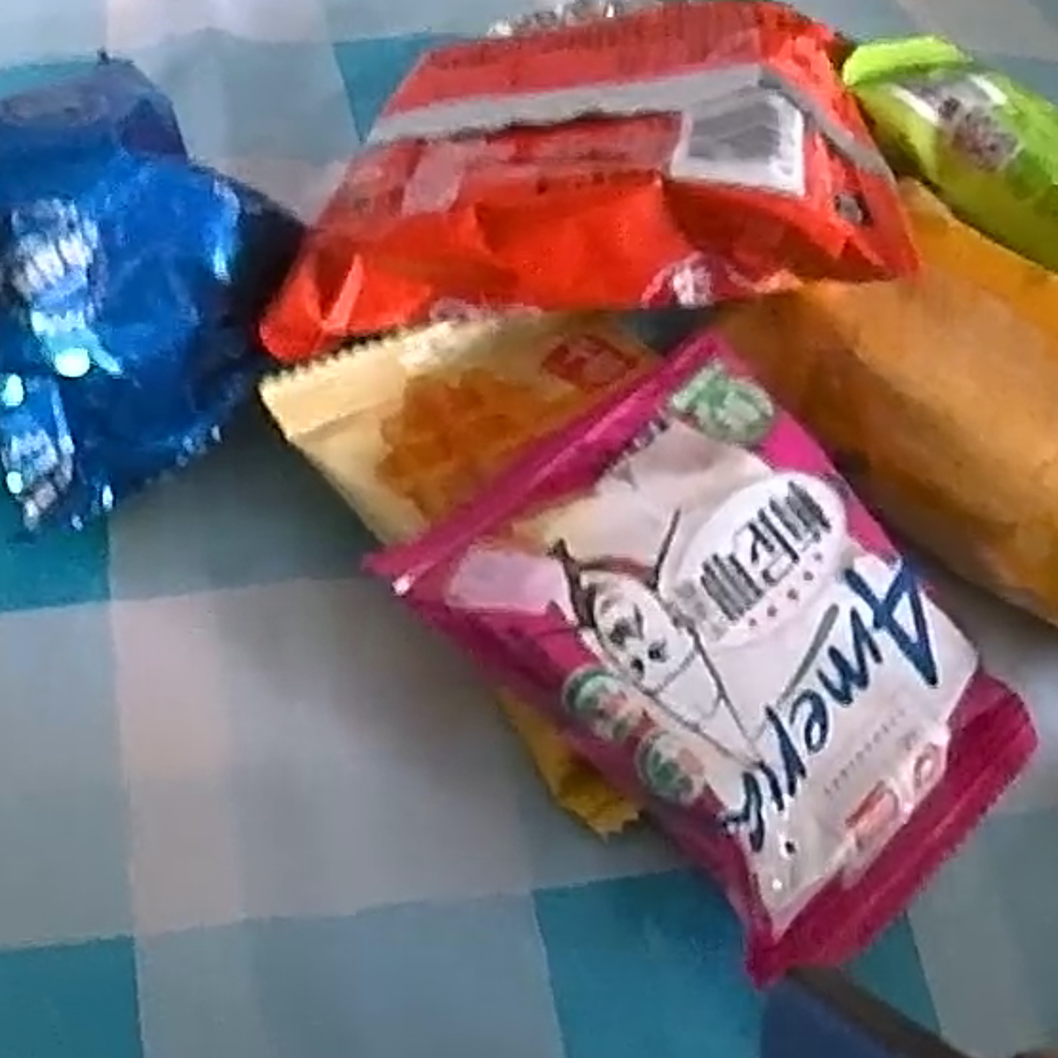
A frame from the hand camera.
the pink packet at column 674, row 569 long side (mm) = 84
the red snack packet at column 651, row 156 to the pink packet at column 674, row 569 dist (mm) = 62
